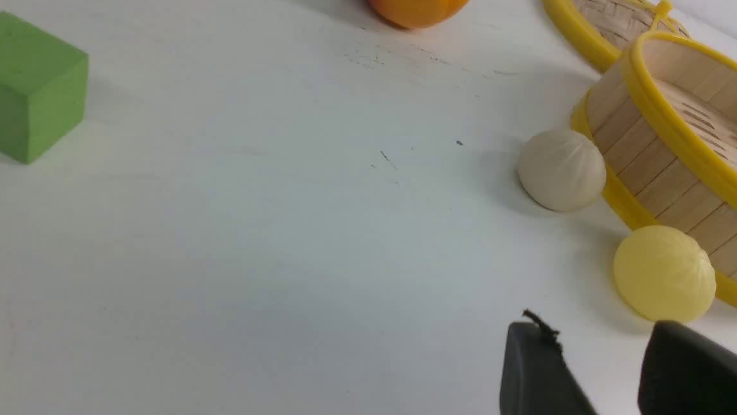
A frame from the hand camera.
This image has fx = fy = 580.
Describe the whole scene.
A mostly bare, pale surface with a few dark marks has a green block at the left and part of a rounded orange object at the top. On the right, a round slatted basket with yellow rims sits near another yellow-rimmed woven piece, with one whitish and one yellow bun-like item beside it. Dark gripper fingers reach in from the bottom edge.
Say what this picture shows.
It shows a pale tabletop with two bun-like items beside a round slatted basket, a green block, part of an orange object and a dark gripper.
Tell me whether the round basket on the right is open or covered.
The round basket is open, with nothing covering its top.
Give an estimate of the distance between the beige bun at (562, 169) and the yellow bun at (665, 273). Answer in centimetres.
My estimate is 7 centimetres.
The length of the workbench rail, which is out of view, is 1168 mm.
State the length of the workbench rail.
The workbench rail is 1168 mm long.
